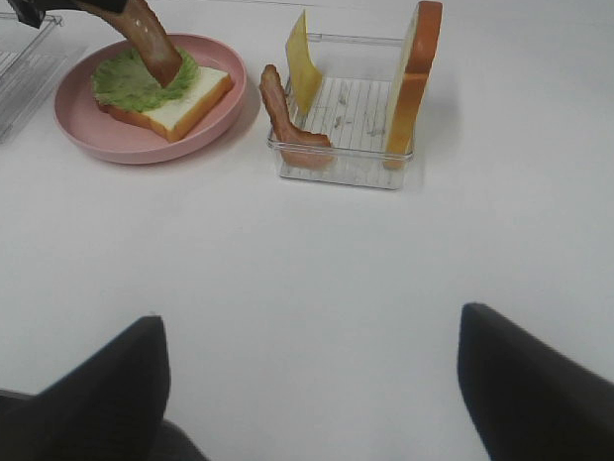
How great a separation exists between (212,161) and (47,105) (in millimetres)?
218

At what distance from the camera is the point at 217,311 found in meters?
0.39

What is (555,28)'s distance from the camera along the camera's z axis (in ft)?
2.07

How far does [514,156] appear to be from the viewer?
0.49 meters

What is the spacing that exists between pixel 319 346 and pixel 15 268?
268 mm

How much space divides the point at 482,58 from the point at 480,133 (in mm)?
136

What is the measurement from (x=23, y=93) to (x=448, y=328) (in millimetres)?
532

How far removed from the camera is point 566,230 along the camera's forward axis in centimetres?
43.3

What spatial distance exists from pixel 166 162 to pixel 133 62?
14.5cm

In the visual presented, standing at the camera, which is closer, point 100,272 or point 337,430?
point 337,430

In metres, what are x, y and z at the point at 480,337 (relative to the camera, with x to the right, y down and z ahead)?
(0.037, 0.023, 0.107)

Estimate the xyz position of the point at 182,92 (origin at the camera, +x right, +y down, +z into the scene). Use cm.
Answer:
(-13.2, -14.7, 52.5)

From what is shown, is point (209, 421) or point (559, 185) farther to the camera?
point (559, 185)

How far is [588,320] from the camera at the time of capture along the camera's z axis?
0.38 m

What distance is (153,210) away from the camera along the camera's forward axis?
0.46 metres

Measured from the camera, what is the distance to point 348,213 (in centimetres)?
45.3

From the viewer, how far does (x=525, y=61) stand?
1.925ft

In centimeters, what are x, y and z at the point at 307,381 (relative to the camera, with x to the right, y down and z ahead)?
(0.0, 10.7, 35.8)

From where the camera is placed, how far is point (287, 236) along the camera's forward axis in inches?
17.24

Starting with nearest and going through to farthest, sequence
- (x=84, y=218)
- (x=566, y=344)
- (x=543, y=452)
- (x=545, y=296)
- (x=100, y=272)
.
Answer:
(x=543, y=452), (x=566, y=344), (x=545, y=296), (x=100, y=272), (x=84, y=218)

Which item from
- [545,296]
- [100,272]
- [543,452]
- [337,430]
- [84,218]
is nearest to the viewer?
[543,452]

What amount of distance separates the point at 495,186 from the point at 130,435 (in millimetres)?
433

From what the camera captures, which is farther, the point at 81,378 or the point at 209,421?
the point at 209,421
